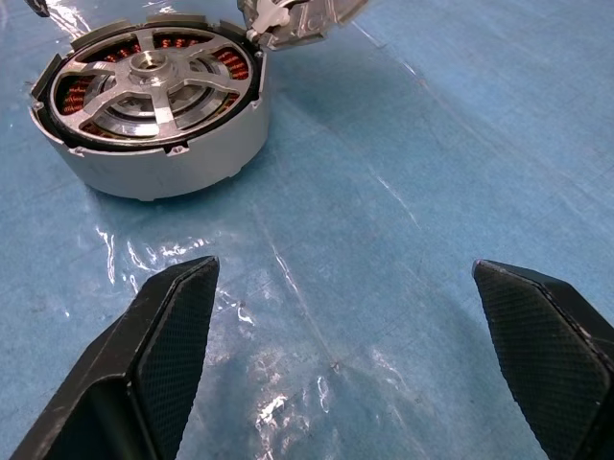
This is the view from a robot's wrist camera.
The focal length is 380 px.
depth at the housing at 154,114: 14.7 cm
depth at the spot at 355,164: 17.1 cm
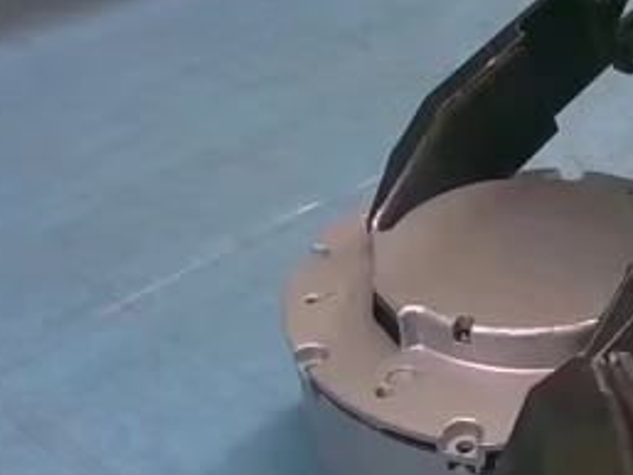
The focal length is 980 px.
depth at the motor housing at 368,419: 15.9 cm
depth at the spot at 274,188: 32.1 cm
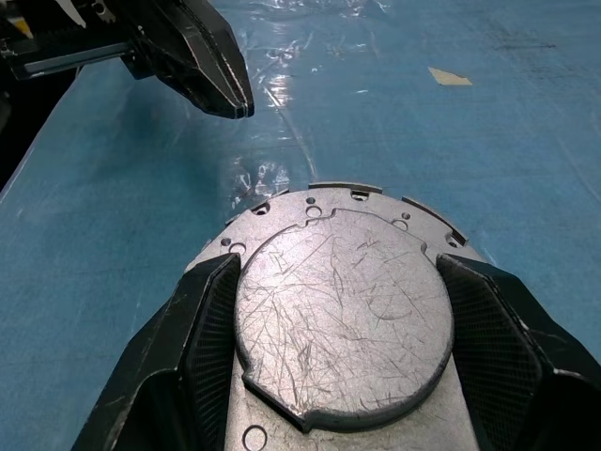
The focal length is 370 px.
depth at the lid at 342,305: 8.8 cm
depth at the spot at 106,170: 20.3 cm
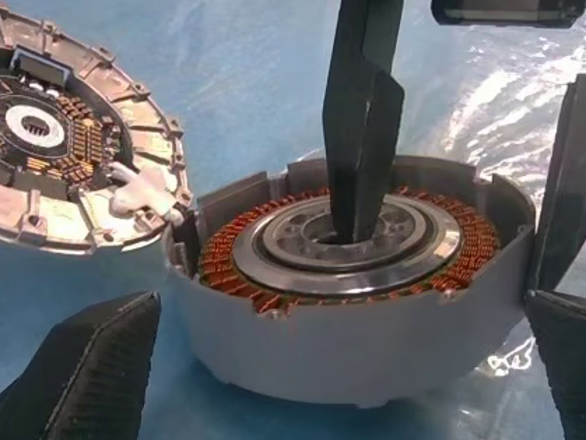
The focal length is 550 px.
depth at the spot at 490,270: 11.4 cm
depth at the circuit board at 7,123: 14.5 cm
